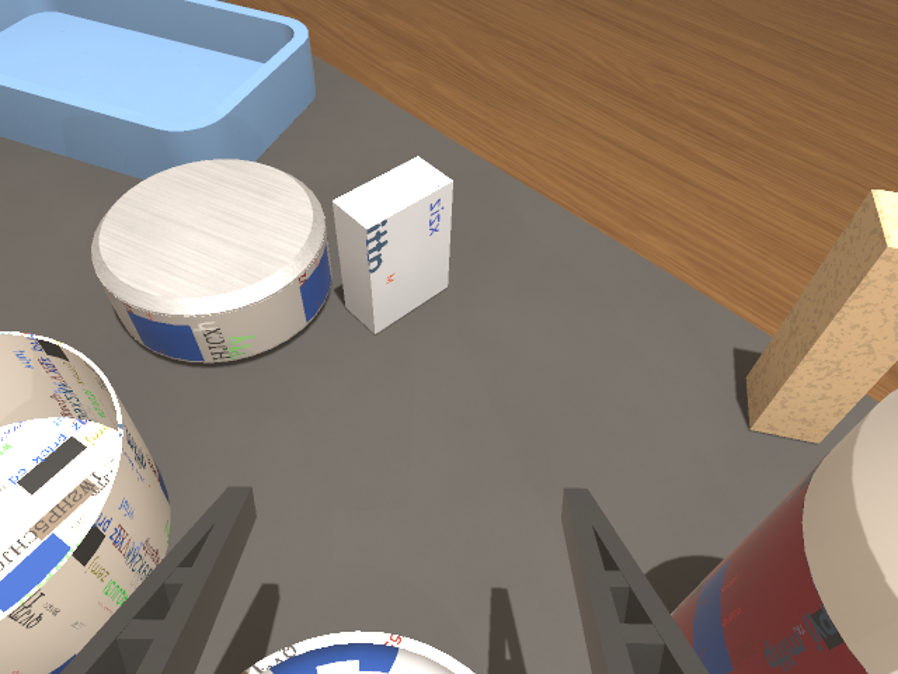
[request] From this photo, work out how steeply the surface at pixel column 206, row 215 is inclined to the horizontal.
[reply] Approx. 0 deg.
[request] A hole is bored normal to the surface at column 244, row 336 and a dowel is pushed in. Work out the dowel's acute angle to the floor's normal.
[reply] Approx. 90 deg.
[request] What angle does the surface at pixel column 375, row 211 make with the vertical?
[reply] Approx. 89 deg.
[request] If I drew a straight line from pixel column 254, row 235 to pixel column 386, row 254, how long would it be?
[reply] Approx. 5.1 cm.
